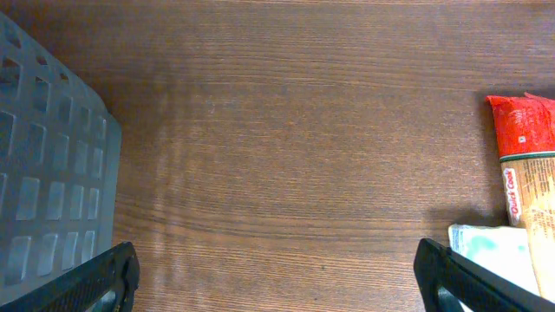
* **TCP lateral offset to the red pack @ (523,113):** right 22.8 cm
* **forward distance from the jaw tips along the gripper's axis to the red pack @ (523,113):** 18.0 cm
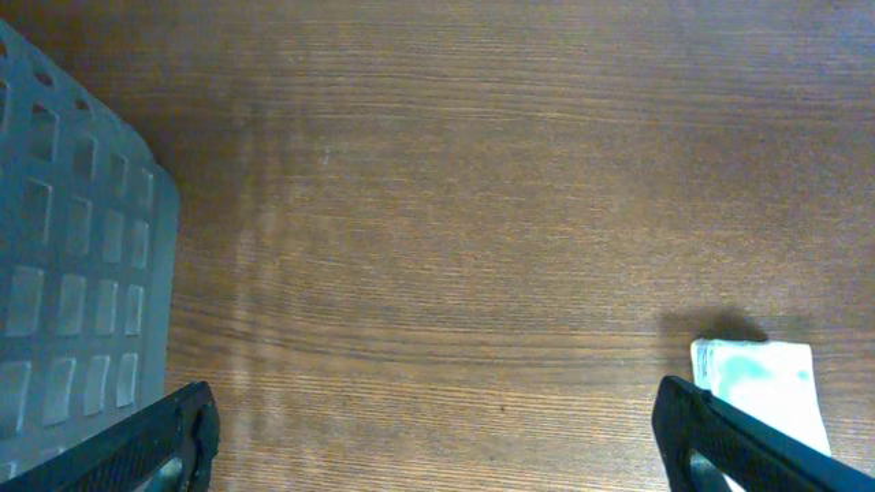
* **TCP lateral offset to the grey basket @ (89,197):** left 17.2 cm
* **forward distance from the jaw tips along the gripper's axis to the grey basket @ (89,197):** 13.4 cm
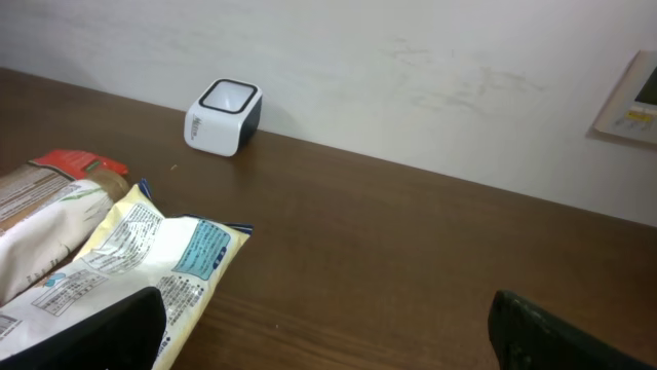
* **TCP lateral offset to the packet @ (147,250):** left 15.5 cm
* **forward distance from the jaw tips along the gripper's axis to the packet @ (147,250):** 16.4 cm
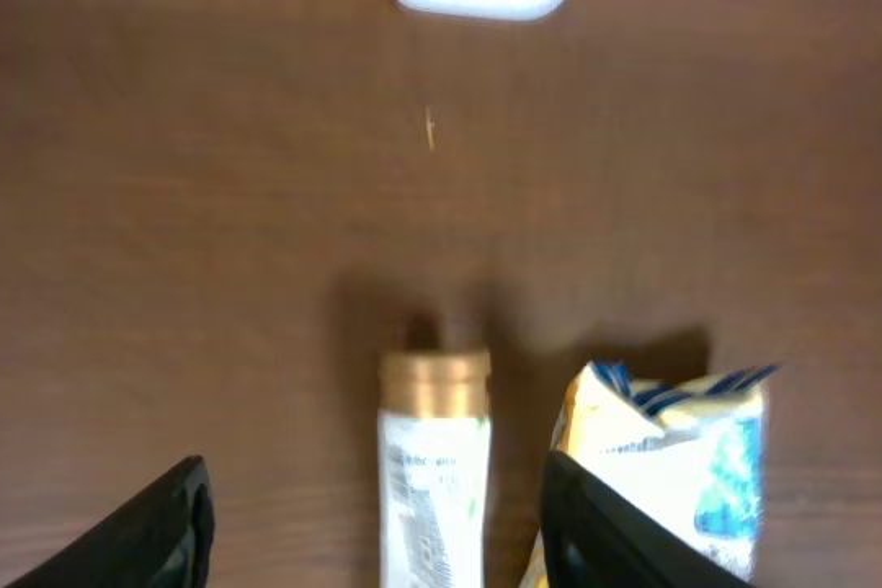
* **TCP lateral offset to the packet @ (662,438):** right 12.9 cm
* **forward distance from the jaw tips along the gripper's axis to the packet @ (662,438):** 11.5 cm
